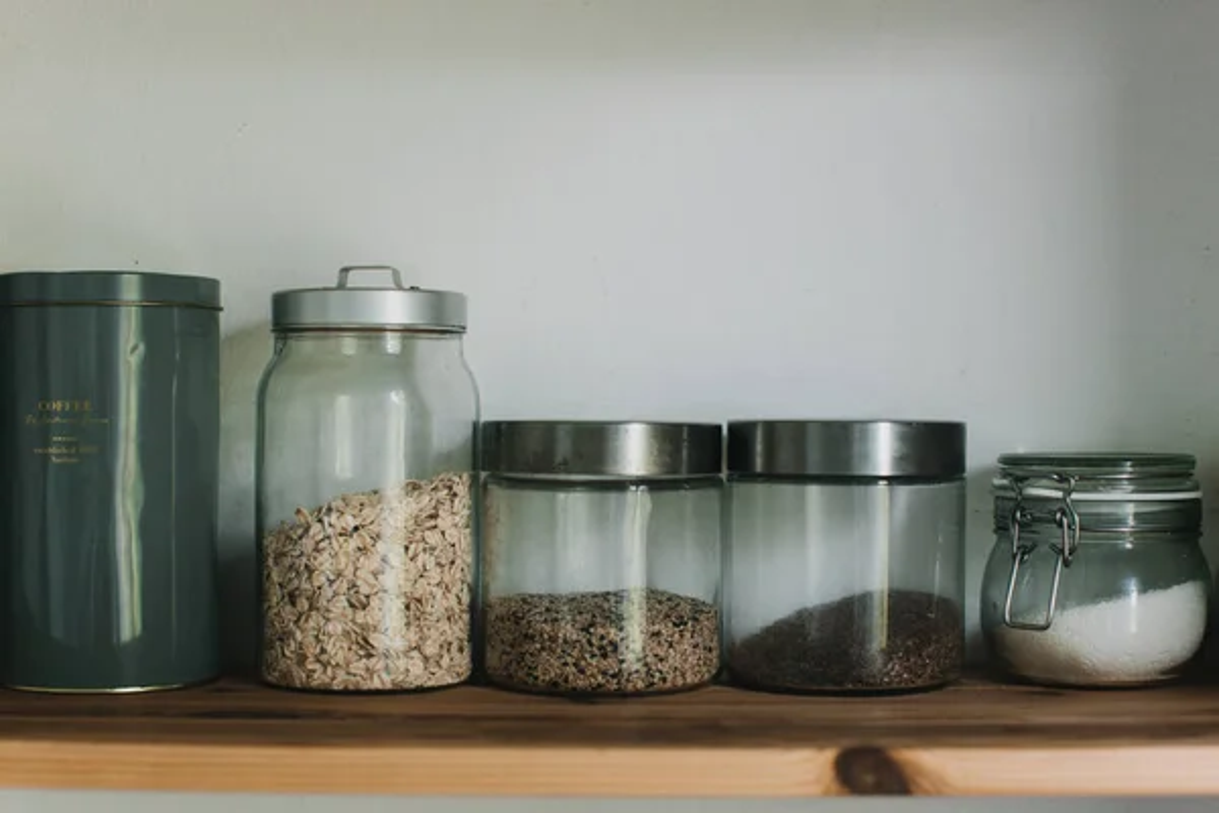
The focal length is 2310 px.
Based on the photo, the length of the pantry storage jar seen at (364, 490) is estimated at 8.1 inches.
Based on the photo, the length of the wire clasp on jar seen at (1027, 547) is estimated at 3.0 inches.
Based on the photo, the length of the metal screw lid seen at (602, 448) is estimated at 4.5 inches.
